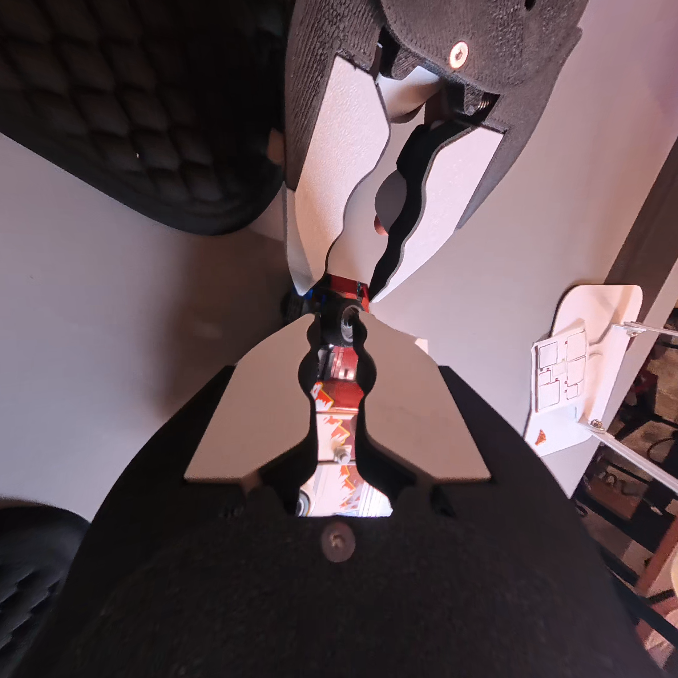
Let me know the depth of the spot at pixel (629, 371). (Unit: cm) About 43.6 cm
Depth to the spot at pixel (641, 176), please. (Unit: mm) About 313 mm
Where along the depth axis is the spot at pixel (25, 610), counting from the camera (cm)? About 17.0 cm
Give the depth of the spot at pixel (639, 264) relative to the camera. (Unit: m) About 0.363 m
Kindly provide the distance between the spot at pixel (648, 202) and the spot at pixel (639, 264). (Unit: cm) About 7.3 cm
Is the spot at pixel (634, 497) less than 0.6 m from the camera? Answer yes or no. No
